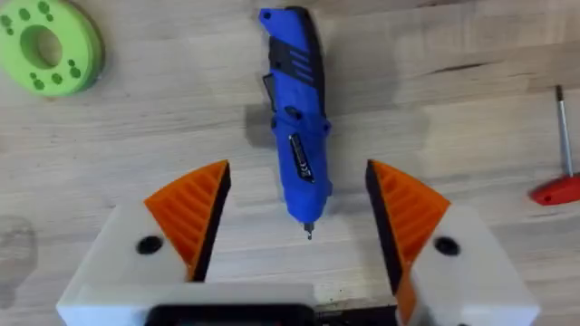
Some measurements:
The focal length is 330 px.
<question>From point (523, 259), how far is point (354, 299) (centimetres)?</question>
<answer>The distance is about 20.2 cm.</answer>
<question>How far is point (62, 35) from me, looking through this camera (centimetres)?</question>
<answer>About 29.2 cm from the camera.</answer>
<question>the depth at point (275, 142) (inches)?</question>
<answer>The camera is 13.5 in from point (275, 142).</answer>
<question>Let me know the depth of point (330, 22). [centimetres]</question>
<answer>30.7 cm.</answer>
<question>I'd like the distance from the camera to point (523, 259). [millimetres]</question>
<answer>386 mm.</answer>
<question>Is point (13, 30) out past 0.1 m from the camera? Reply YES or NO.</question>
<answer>YES</answer>
